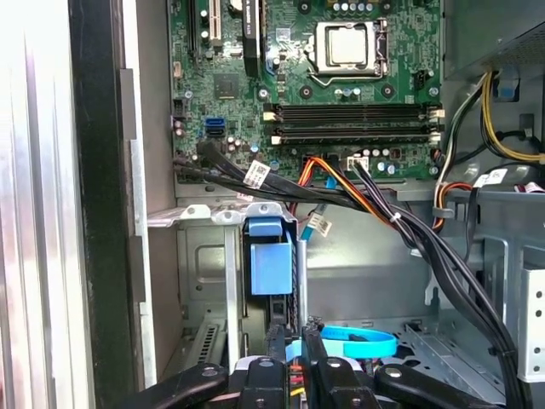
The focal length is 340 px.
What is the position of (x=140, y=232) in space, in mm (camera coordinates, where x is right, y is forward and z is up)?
(-62, 156, -11)

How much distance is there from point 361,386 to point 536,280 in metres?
0.136

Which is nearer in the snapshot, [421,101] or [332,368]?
[332,368]

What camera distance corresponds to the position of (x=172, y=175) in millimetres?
300

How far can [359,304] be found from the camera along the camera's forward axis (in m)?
0.338

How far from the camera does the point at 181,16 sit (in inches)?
11.59

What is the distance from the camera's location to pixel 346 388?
93 millimetres

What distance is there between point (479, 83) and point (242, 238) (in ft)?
0.886

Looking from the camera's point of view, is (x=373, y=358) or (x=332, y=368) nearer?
(x=332, y=368)

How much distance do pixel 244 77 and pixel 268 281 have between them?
0.203 m

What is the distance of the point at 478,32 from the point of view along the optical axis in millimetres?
267

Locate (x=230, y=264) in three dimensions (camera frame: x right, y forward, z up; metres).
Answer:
(-0.022, 0.174, -0.029)

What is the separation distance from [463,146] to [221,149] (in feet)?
0.750

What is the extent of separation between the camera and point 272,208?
0.555 feet

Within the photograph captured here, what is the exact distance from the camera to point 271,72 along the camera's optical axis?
11.66 inches

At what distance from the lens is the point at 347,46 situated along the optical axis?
0.299 meters

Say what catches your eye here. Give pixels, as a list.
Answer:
- light blue data cable [358, 344]
